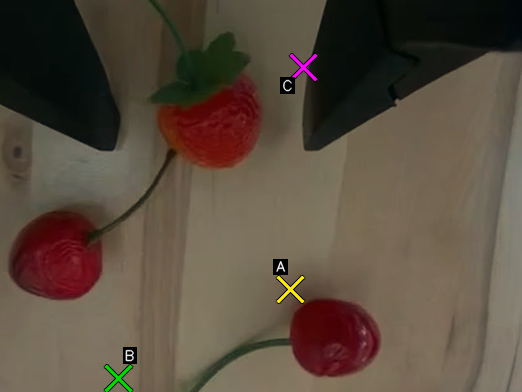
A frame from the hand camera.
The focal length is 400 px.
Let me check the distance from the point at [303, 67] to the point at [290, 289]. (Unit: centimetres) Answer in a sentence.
The Euclidean distance from the point at [303, 67] to the point at [290, 289] measures 6.5 cm.

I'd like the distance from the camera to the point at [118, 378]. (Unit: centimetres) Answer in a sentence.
As far as I can tell, the point at [118, 378] is 11.9 cm from the camera.

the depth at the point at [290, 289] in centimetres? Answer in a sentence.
The distance between the lens and the point at [290, 289] is 12.3 cm.

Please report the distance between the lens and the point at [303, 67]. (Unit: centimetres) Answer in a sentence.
Measured from the camera, the point at [303, 67] is 11.5 cm away.

